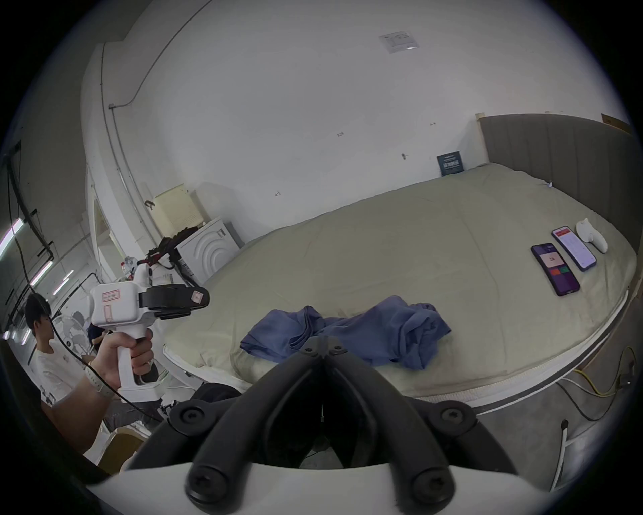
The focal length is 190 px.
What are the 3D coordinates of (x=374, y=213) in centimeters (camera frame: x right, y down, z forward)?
(26.0, -21.7, 89.2)

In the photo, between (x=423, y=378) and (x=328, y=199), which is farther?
(x=328, y=199)

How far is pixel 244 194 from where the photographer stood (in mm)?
1519

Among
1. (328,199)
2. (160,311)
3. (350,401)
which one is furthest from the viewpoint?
(328,199)

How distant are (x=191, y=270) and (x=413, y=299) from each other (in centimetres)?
142.9

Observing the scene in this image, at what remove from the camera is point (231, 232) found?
1.802 meters

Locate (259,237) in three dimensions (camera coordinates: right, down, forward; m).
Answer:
(-0.537, -0.177, 1.583)

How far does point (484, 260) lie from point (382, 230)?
1.327 ft

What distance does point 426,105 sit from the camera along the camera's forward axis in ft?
2.719

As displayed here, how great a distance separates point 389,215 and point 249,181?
1.205 metres

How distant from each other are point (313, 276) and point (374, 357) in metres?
0.396

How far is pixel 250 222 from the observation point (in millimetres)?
1669

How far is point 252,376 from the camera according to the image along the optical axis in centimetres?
39.4

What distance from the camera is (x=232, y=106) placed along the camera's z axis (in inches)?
43.02

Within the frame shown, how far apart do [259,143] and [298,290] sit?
1240mm

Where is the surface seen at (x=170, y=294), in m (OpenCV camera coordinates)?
(-0.232, 0.056, 0.229)

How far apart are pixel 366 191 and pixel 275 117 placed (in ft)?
2.828

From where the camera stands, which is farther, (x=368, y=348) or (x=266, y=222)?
(x=266, y=222)

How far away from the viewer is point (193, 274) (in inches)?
47.56

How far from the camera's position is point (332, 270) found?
619 millimetres

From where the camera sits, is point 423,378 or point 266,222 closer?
point 423,378

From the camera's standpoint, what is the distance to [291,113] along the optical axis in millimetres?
1072

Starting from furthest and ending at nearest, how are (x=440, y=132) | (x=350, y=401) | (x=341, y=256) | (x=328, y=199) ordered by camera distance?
(x=328, y=199), (x=440, y=132), (x=341, y=256), (x=350, y=401)
